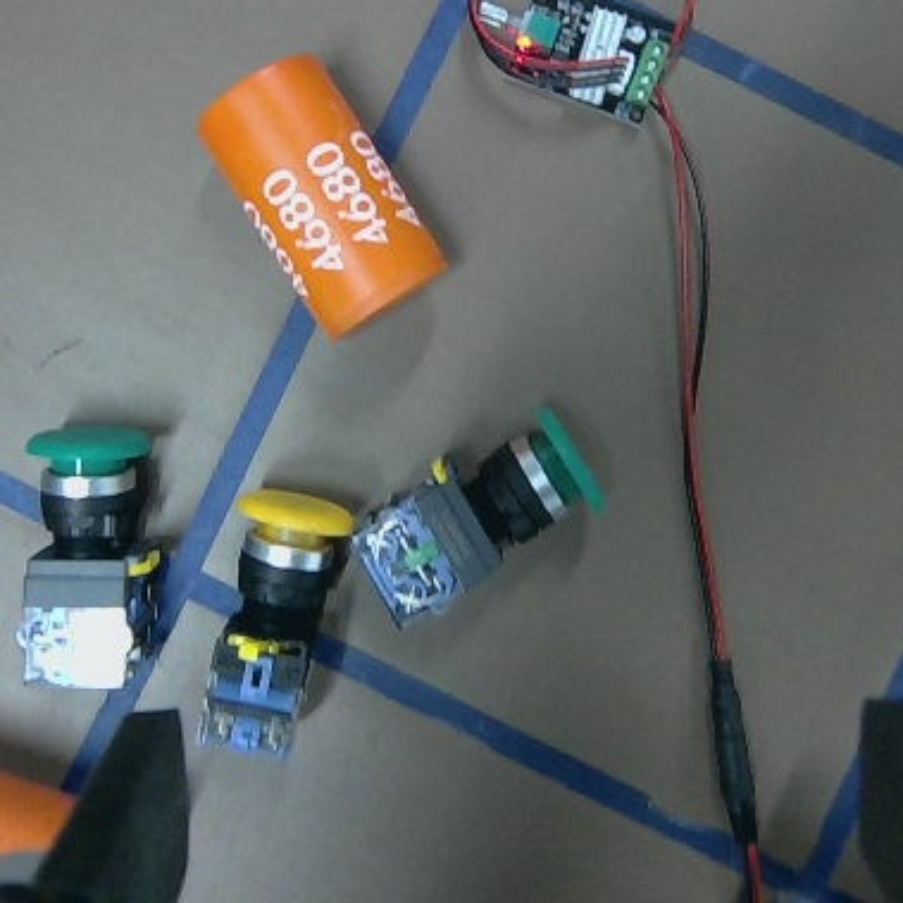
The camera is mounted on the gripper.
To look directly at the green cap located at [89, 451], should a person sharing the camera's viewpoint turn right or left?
Left.

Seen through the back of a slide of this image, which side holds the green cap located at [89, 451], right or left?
Right.

